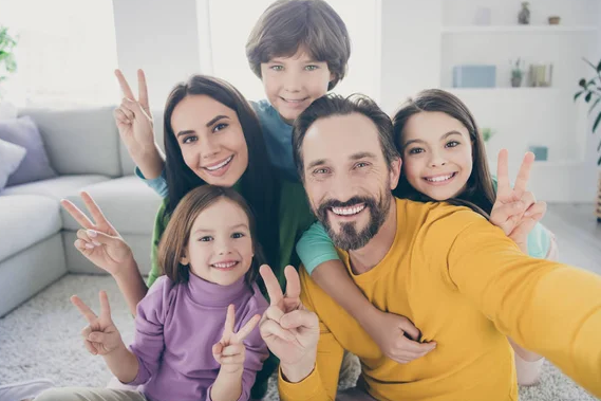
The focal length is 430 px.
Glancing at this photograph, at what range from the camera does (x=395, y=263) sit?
990mm

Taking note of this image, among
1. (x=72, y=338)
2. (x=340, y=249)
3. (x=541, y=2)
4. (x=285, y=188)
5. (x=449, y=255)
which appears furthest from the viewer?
(x=541, y=2)

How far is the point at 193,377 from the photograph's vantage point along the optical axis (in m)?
1.06

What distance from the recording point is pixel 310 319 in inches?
33.9

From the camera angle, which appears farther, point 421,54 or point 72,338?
point 421,54

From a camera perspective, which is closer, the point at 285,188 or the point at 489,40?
the point at 285,188

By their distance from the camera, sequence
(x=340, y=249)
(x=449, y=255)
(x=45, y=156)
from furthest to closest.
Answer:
1. (x=45, y=156)
2. (x=340, y=249)
3. (x=449, y=255)

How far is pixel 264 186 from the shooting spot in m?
1.29

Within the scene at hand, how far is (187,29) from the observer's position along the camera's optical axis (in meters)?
4.26

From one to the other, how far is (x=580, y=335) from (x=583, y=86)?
3857 millimetres

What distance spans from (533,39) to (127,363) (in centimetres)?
451

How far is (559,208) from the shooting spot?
4.05 metres

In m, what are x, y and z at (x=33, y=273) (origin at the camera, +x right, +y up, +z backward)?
(-1.44, -0.39, -2.33)

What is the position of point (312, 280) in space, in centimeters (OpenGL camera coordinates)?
(3, -21, -111)

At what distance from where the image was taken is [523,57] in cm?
419

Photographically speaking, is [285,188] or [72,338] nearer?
[285,188]

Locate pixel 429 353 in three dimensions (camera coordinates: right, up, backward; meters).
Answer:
(0.29, -0.34, -0.96)

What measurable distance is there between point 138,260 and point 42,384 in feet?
4.11

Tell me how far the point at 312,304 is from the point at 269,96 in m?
0.70

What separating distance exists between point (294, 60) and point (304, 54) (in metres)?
0.04

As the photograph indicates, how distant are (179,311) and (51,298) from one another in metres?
1.63

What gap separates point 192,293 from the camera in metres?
1.11

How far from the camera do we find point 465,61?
4.27 metres
